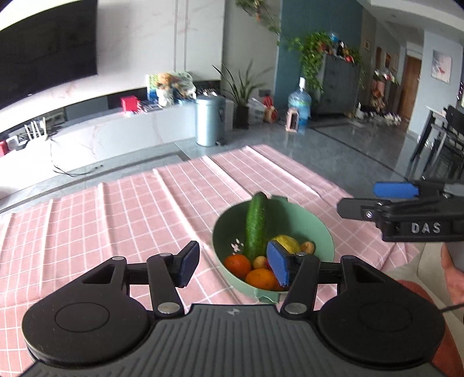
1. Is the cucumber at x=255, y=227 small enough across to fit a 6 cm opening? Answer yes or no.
yes
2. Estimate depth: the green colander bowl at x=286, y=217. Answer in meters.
0.404 m
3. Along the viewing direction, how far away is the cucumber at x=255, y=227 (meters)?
0.350 m
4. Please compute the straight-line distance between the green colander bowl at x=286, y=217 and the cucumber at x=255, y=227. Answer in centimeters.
8.5 cm
